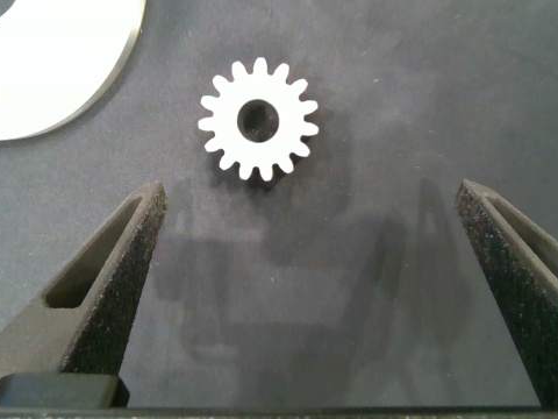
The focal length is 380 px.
**Question:** How far does the spot at (34, 228) lie from the point of view of this shot (cm)? Digits only.
**Answer:** 17.0

**Question:** What is the distance between the spot at (279, 199) and the spot at (334, 148), measured point to point (cm)? Digits only.
**Answer:** 3.2

**Question:** Please report the distance between the lens and the spot at (351, 183). I need it in cm. Digits only.
**Answer:** 16.0

**Question:** Depth reading at the spot at (334, 148) (cm)? Digits only.
**Answer:** 15.8

**Question:** How far from the camera would you say the spot at (114, 174) is (cm)? Digits only.
**Answer:** 16.4

**Question:** I want to know how far the spot at (279, 199) is from the camera. I need it in cm. Digits only.
**Answer:** 16.3

**Question:** What's the distance to the spot at (341, 59) from the camera position (cm)? Digits only.
**Answer:** 15.3

